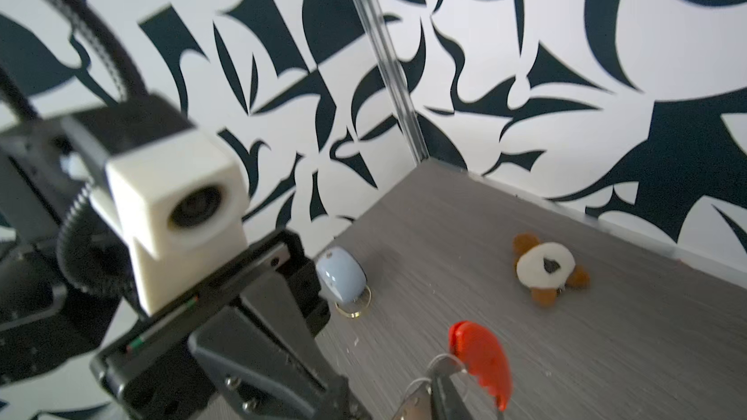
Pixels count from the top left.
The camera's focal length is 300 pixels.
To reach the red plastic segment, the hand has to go right.
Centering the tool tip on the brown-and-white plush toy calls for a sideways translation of 21.2 centimeters to the right.
